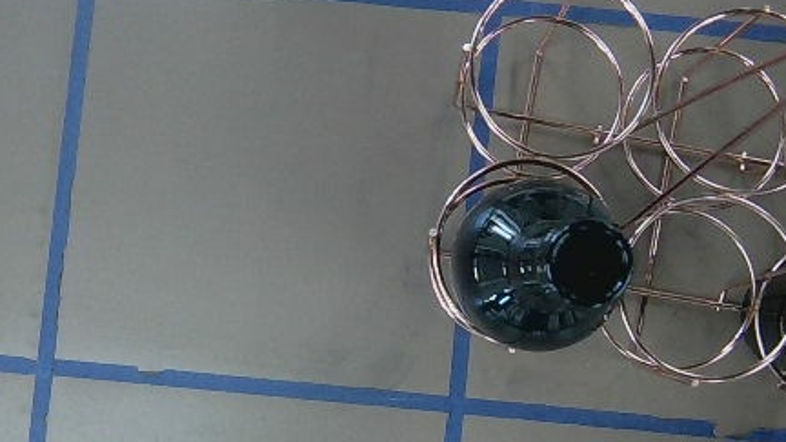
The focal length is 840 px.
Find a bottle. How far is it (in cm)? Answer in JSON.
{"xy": [543, 259], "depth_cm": 24.8}
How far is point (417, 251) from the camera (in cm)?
49.9
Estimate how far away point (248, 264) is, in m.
0.499
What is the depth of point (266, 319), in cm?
49.9
